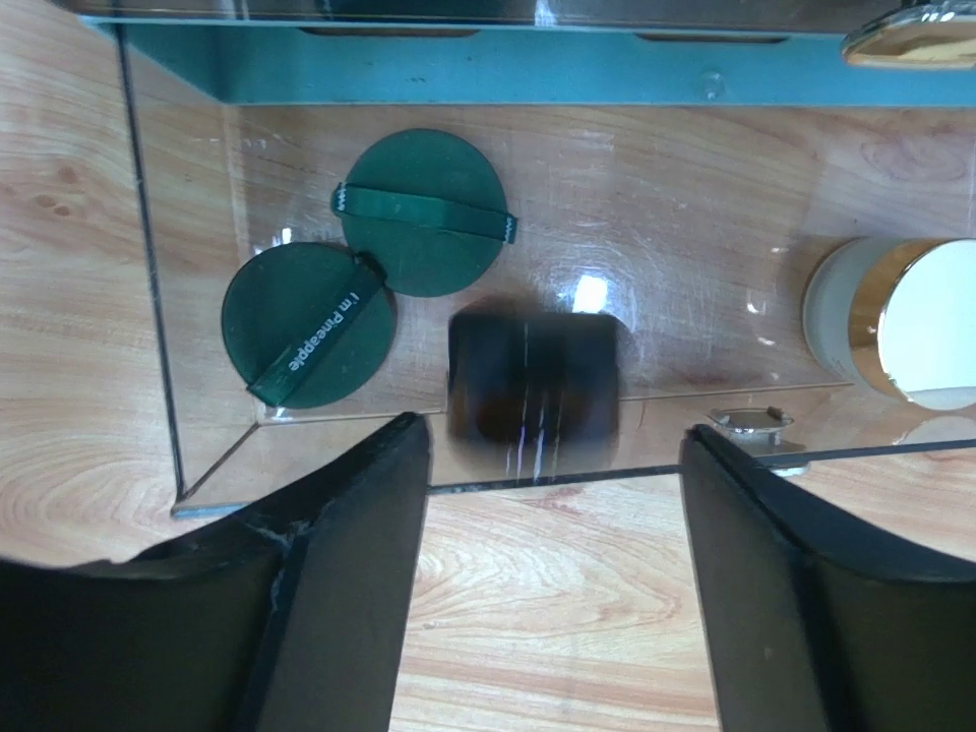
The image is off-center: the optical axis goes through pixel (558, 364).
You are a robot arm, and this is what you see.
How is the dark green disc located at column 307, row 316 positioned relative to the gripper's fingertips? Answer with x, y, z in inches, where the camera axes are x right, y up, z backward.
(-3.1, 1.3, -2.4)
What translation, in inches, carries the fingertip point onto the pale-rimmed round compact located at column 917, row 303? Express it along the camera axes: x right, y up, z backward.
(4.5, 1.4, -2.3)
